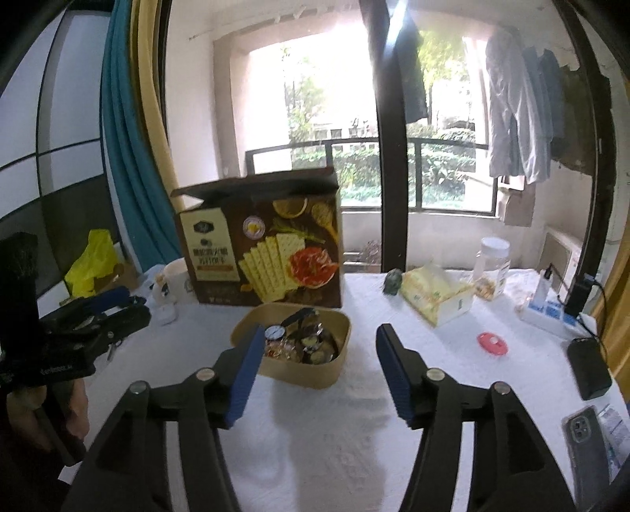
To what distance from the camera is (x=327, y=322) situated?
0.372m

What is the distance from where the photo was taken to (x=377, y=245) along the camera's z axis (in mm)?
1901

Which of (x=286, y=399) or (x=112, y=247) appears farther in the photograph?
(x=112, y=247)

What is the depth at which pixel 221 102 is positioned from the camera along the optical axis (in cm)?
167.2

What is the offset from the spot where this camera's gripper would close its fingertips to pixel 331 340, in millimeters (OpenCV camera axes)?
(17, 66, 183)

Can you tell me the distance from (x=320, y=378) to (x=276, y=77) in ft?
7.993

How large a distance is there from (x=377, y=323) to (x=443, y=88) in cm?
223.7

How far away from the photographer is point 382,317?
41.8 cm

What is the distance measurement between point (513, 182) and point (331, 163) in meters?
1.716

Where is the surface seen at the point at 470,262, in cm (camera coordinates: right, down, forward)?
(136.3, -1.7, 185.9)

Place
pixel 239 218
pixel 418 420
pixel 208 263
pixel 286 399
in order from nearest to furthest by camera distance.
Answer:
pixel 418 420, pixel 286 399, pixel 239 218, pixel 208 263

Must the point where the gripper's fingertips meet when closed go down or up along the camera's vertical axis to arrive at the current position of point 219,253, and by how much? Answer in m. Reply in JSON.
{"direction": "up", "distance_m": 0.057}

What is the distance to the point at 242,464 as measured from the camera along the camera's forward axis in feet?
0.627

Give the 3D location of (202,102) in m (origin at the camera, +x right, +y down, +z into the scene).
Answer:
(-0.960, -1.345, 1.501)

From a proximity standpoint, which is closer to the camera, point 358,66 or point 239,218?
point 239,218

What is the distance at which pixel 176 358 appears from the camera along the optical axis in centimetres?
34.7

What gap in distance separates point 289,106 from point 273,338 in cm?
219.9

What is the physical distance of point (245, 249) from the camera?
425mm

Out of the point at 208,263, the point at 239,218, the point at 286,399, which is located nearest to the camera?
the point at 286,399

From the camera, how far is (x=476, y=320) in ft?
1.180

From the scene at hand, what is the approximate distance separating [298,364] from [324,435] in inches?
3.68

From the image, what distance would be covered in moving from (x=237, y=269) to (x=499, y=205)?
87.75 inches

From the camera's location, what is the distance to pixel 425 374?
74 mm

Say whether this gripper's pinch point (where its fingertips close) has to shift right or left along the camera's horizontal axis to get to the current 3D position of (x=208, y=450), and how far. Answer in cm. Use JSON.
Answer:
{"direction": "left", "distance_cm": 3.2}

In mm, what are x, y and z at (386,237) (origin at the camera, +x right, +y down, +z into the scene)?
(187, -74, 647)

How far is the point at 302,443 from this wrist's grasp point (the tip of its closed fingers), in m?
0.193

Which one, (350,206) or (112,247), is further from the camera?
(350,206)
